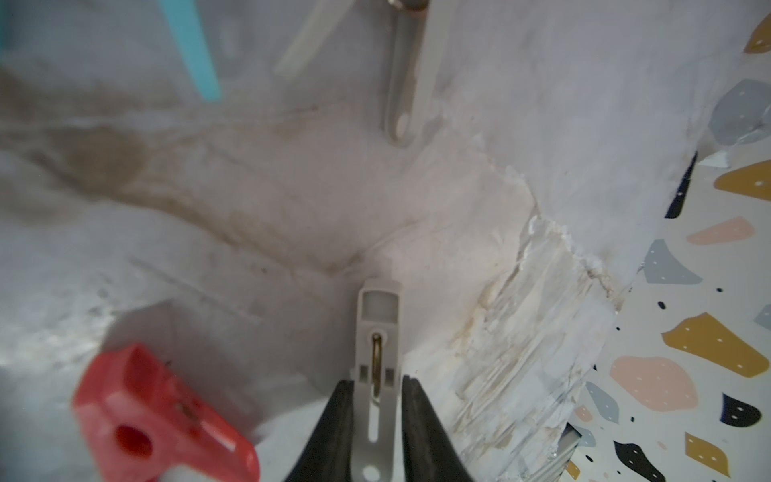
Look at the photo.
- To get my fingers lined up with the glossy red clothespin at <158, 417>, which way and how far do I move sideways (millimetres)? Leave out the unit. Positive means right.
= -48
